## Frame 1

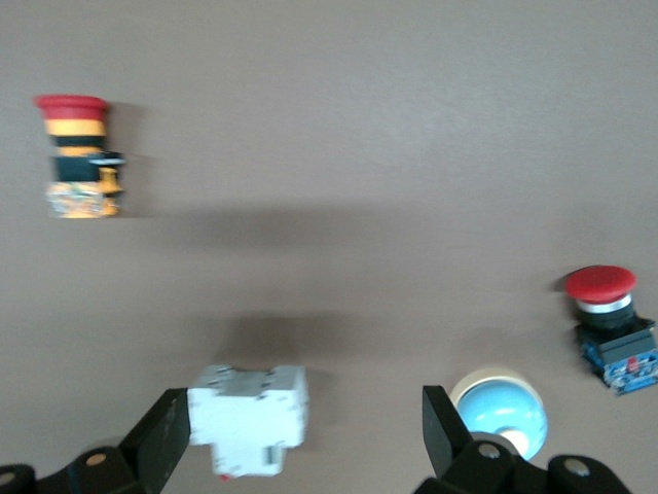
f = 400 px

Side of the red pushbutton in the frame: right.
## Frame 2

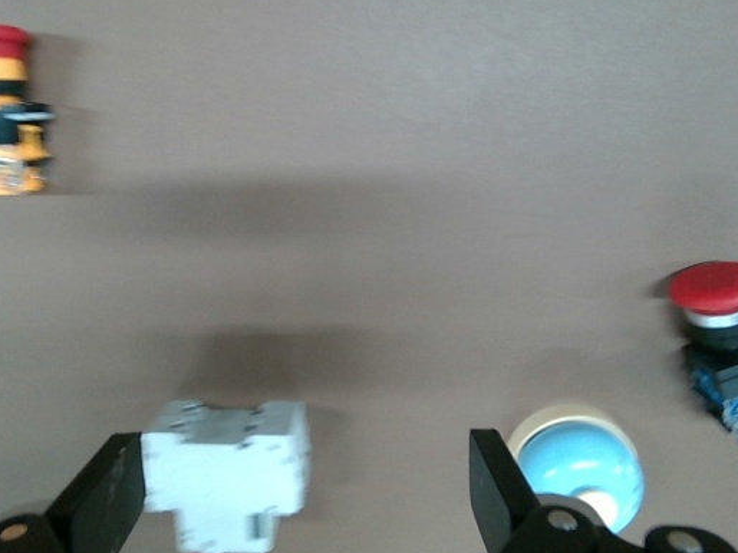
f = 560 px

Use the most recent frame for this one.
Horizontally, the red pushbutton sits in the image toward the right.
